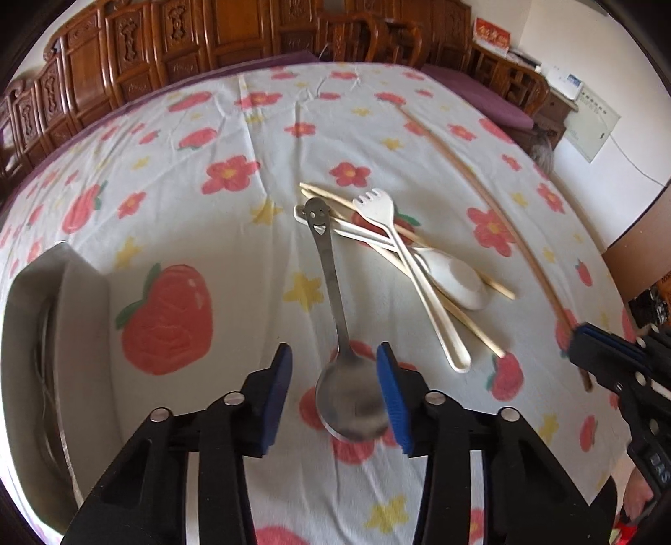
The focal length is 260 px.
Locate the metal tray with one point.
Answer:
(79,318)

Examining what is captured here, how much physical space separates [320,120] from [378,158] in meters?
0.096

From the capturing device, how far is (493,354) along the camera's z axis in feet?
0.480

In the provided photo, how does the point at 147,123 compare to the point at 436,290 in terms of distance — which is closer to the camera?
the point at 436,290

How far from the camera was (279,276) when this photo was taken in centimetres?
16.2

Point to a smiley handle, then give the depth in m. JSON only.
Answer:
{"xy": [335, 310], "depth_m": 0.154}

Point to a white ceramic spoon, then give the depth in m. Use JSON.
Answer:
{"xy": [457, 281], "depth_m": 0.150}

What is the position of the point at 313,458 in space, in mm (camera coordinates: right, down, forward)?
(-11, 92, 115)

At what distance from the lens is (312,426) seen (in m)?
0.123

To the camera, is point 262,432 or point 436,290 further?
point 436,290

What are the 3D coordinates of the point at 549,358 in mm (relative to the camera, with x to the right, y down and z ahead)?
(170, 58, 146)

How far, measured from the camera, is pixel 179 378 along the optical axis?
0.127 metres

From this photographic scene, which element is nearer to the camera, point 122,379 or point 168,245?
point 122,379

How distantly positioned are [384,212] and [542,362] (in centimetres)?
16.8

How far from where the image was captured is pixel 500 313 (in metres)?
0.160

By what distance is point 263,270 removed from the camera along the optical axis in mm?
162

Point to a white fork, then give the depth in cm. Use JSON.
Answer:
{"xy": [411, 268], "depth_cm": 15.7}

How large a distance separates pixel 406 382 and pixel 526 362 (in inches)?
5.00

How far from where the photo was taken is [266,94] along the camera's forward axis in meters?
0.290

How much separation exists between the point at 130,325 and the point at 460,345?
0.220 m

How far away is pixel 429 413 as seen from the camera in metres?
0.072
